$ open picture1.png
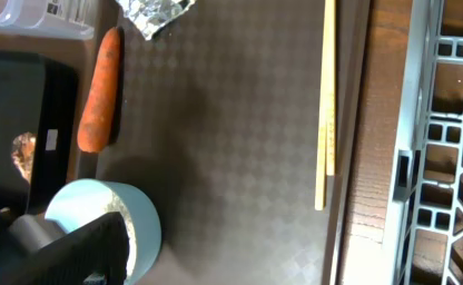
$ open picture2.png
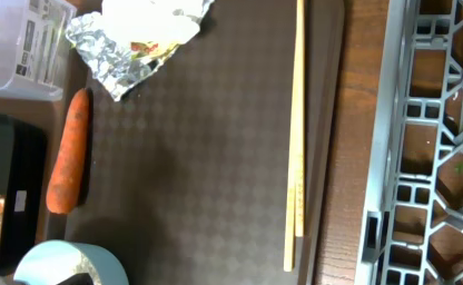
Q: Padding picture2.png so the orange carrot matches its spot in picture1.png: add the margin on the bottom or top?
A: bottom
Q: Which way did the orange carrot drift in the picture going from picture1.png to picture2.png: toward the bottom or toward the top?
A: toward the bottom
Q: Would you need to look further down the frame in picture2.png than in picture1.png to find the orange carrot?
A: yes
